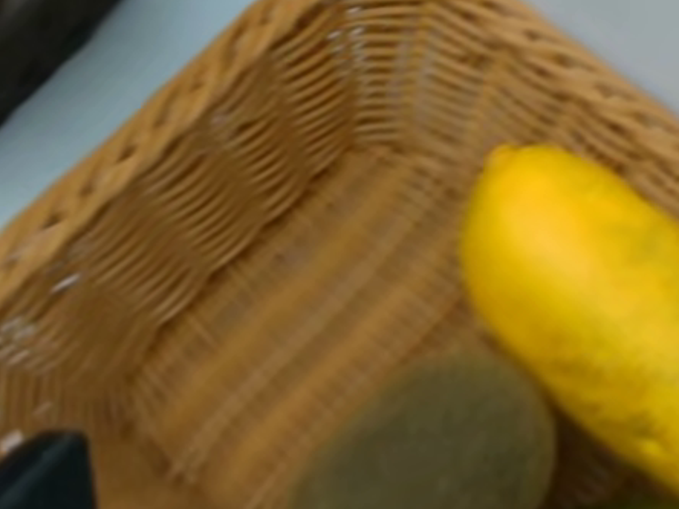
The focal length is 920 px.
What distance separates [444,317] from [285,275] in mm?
51

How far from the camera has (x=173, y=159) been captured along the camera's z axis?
249 mm

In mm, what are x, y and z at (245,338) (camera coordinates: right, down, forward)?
(-28, 25, 279)

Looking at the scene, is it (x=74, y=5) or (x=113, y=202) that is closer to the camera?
(x=113, y=202)

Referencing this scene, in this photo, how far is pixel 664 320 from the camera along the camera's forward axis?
0.778ft

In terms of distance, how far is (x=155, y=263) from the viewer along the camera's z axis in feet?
0.868

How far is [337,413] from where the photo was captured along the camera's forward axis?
0.273 meters

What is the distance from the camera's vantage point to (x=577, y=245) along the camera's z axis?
0.241m

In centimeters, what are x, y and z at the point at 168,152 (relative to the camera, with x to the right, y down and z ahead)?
(-4.5, -2.7, 24.8)

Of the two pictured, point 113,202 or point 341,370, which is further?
point 341,370

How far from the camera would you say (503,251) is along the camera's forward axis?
24.7cm

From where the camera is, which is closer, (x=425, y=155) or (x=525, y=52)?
(x=525, y=52)

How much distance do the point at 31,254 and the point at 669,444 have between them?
0.553 feet

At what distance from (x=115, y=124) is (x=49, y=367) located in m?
0.106

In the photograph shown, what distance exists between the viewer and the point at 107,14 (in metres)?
0.325

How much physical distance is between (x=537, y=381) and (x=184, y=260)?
0.107m

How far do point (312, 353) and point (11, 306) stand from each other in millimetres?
87

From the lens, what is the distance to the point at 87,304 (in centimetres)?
25.0

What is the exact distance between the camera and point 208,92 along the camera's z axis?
247mm

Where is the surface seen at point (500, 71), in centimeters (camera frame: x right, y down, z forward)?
(4.7, -5.3, 26.6)

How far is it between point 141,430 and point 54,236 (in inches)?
2.56
